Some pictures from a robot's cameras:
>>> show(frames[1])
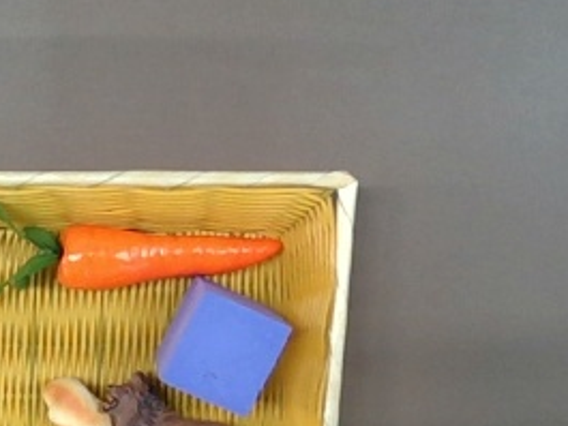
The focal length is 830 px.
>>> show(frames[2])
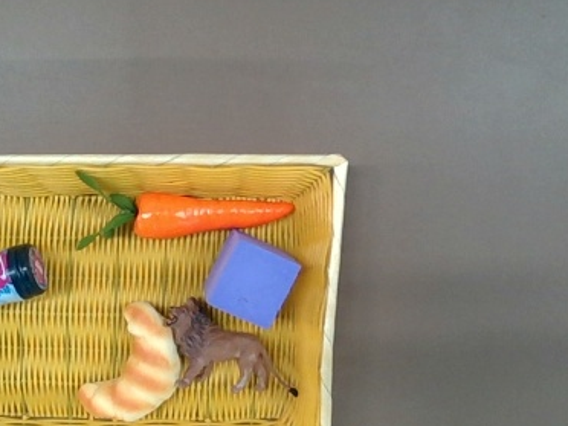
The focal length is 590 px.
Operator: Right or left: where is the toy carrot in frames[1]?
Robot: left
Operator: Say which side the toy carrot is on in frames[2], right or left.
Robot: left
